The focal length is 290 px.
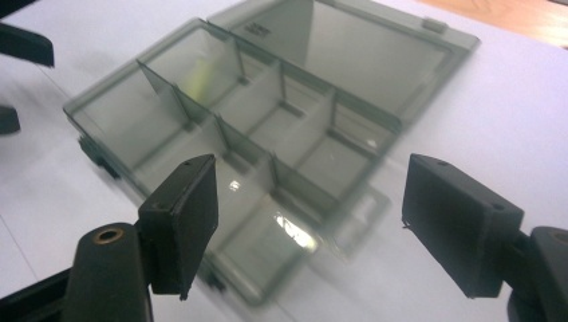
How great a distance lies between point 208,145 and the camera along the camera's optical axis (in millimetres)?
199

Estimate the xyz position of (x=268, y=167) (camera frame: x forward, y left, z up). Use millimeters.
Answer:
(175, 9, -4)

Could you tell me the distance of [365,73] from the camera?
0.828 ft

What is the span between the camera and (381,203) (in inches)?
7.52

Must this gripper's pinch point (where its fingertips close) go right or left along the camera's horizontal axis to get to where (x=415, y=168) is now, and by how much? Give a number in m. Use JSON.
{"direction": "right", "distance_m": 0.033}

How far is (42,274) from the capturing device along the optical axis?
18.9 centimetres

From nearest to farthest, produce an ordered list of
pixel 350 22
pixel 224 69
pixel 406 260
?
pixel 406 260 < pixel 224 69 < pixel 350 22

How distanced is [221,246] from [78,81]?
9.17 inches

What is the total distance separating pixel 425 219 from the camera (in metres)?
0.089

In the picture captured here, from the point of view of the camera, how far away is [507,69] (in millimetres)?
239

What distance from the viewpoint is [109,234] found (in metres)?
0.067

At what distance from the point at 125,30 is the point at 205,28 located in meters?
0.133

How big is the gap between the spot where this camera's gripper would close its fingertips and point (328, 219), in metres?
0.047

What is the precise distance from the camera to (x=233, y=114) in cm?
20.3

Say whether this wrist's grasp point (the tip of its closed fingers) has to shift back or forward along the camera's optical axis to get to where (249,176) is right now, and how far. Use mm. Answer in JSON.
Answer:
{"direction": "forward", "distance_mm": 51}

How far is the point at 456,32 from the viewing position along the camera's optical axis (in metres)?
0.267

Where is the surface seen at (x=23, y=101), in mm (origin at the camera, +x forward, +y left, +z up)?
(277, 249, 57)

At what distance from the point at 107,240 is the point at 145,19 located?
339 millimetres

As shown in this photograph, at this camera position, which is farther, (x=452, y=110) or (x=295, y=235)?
(x=452, y=110)

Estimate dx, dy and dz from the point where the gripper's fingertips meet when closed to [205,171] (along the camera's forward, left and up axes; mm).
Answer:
(-24, 32, 3)

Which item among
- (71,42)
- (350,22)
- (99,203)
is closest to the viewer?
(99,203)

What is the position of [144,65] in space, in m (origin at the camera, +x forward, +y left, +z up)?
(0.223, 0.107, 0.073)

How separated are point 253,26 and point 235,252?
23.1 centimetres

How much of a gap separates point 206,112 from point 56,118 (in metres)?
0.167

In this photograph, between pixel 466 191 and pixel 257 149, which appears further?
pixel 257 149

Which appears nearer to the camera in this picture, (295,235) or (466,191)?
(466,191)

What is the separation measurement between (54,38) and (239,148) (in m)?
0.288
